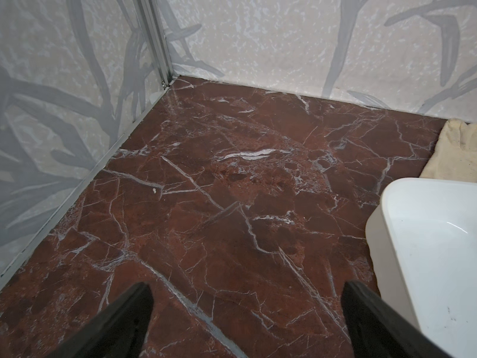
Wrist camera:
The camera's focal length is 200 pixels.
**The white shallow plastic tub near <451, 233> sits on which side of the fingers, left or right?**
right

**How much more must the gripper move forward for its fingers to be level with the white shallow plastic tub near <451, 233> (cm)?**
13.7 cm

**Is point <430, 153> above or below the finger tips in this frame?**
above

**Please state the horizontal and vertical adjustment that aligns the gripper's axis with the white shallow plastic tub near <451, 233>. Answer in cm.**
26.3 cm right, 8.8 cm down

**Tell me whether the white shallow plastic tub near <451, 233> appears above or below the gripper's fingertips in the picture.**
above

